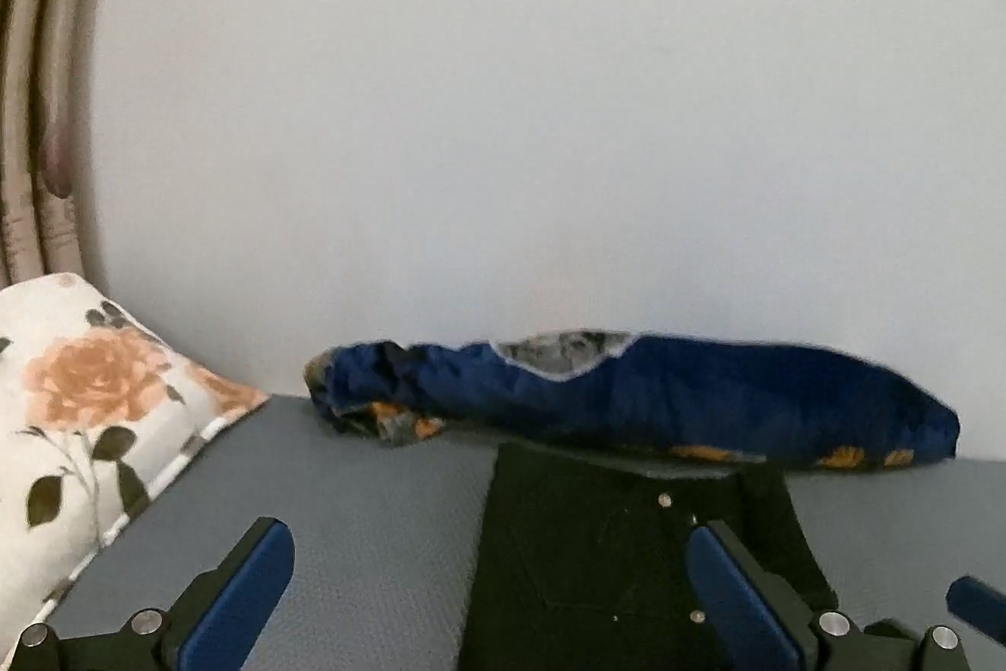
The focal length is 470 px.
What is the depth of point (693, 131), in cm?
40.9
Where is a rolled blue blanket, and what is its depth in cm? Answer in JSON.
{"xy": [677, 395], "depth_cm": 44.2}
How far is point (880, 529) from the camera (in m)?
0.362
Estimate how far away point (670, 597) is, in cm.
30.2
